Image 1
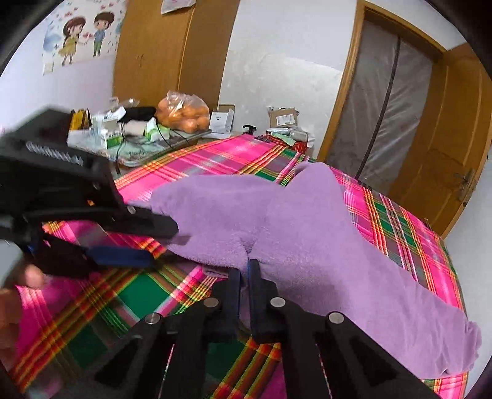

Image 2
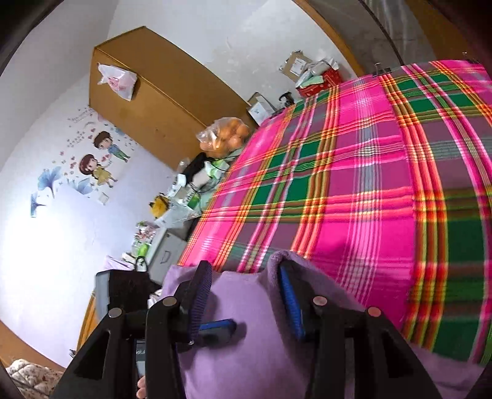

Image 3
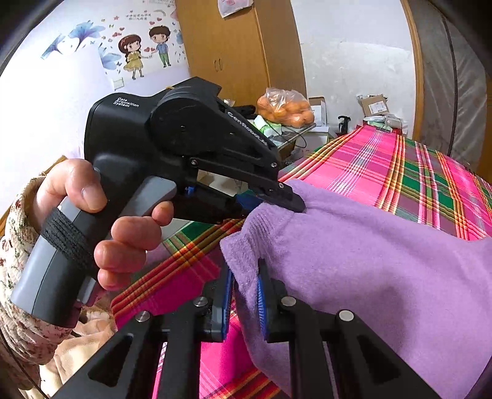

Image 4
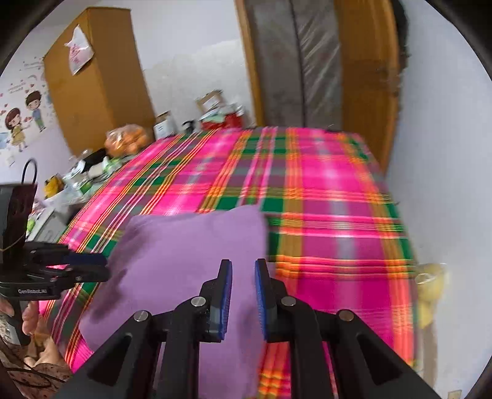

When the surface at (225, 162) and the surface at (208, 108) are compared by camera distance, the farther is the surface at (208, 108).
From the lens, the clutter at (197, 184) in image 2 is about 106 centimetres away.
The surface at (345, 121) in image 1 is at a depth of 133 centimetres.
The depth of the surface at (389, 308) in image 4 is 15 centimetres.
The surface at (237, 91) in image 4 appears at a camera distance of 131 centimetres.
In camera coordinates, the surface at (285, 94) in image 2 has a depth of 123 centimetres.
